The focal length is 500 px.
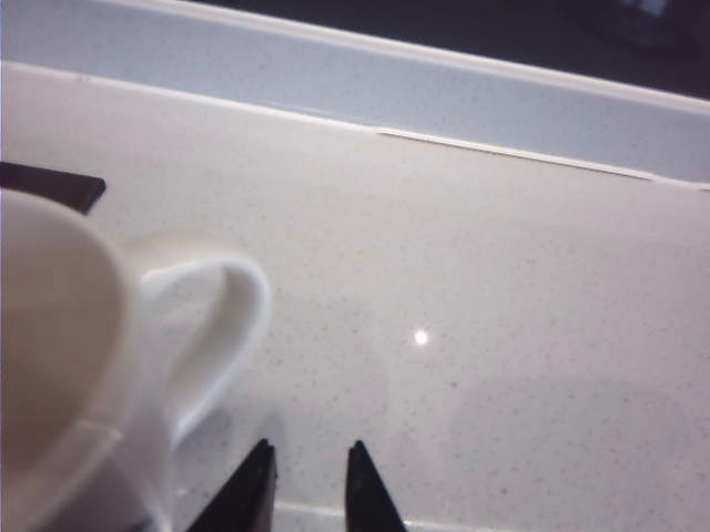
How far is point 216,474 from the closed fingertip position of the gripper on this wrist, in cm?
8.0

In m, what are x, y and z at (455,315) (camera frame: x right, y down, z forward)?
(0.043, 0.023, 0.229)

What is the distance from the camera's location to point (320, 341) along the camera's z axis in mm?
206

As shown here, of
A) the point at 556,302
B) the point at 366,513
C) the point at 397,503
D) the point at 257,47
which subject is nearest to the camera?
the point at 366,513

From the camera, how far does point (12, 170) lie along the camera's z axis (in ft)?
0.805

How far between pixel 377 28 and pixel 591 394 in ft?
0.793

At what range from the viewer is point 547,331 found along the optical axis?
23.1 centimetres

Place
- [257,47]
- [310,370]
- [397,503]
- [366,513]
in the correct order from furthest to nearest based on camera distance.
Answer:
[257,47]
[310,370]
[397,503]
[366,513]

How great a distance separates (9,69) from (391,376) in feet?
1.011

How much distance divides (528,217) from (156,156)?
21.3 cm

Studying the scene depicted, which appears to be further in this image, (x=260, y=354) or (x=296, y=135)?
(x=296, y=135)

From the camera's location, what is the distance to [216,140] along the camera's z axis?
0.299 meters

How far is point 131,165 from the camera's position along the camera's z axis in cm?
26.8

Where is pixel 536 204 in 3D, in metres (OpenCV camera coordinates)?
(0.107, -0.037, 0.308)

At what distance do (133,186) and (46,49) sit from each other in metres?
0.131

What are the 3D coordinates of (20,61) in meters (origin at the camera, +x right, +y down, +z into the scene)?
(-0.212, -0.127, 0.314)

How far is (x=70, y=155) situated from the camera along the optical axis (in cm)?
26.6

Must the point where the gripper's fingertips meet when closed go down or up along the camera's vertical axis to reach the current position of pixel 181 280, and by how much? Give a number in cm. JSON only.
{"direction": "up", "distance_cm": 3.0}

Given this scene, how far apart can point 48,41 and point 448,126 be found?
0.253 meters

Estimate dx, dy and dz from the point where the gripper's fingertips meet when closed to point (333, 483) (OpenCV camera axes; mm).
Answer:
(0, 35, 70)

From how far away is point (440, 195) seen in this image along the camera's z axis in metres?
0.298

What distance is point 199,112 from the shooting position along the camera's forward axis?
31.8 centimetres

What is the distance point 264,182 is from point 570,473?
0.200 metres

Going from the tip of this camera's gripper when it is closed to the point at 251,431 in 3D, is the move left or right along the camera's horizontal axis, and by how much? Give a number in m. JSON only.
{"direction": "left", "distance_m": 0.029}

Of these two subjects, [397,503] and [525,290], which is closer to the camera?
[397,503]

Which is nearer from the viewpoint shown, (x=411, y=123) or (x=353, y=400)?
(x=353, y=400)

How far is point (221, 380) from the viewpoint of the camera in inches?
7.19
